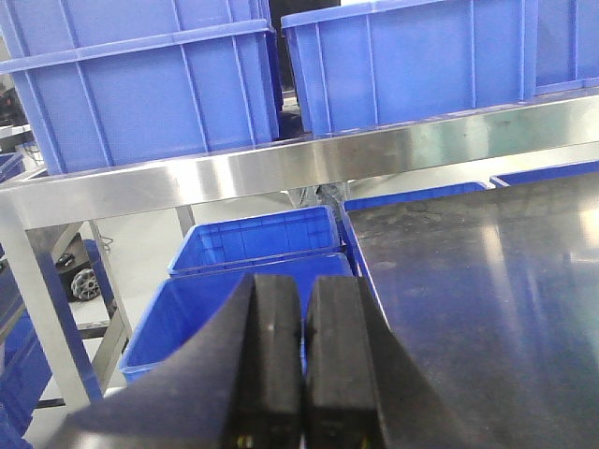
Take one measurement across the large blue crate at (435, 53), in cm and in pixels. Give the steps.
Physical size: about 32.1 cm
Endpoints: (295, 76), (536, 37)
Size in pixels = sqrt((536 - 295)^2 + (76 - 37)^2) = 244 px
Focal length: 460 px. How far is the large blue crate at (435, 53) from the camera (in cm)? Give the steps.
Depth = focal length * physical size / size in pixels = 460 * 32.1 / 244 = 60.5 cm
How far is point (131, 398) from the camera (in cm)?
6.6
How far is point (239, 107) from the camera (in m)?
0.618
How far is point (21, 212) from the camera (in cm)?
60.6
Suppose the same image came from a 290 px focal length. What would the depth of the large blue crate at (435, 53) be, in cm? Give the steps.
Depth = focal length * physical size / size in pixels = 290 * 32.1 / 244 = 38.2 cm
